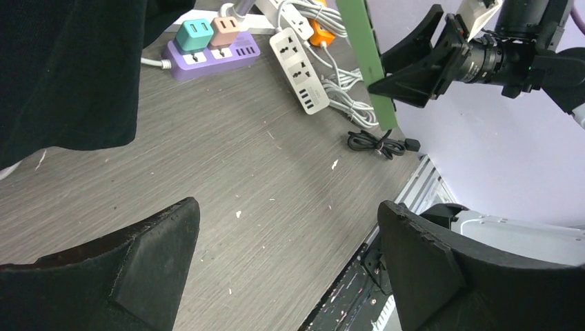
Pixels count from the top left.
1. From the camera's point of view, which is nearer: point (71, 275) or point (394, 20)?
Point (71, 275).
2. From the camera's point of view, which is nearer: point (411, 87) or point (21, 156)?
Point (21, 156).
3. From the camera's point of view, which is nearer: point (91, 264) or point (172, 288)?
Point (91, 264).
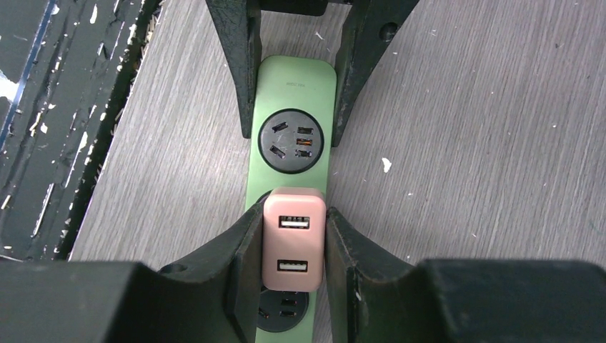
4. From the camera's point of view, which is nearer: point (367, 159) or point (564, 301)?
Point (564, 301).
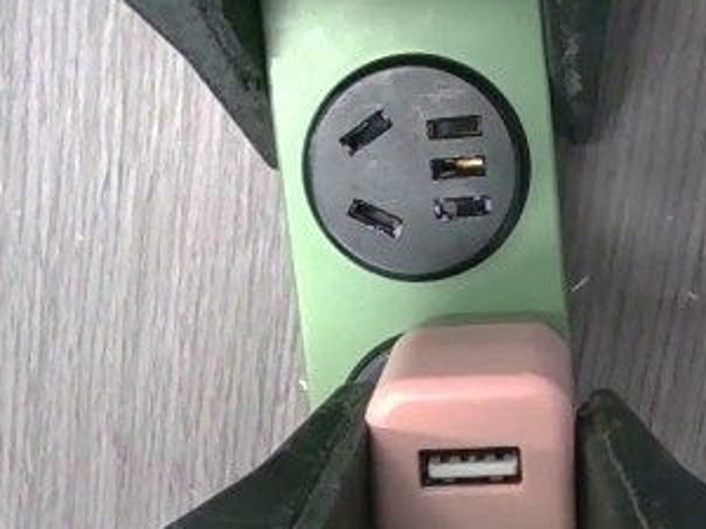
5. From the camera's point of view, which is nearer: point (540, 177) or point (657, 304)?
Point (540, 177).
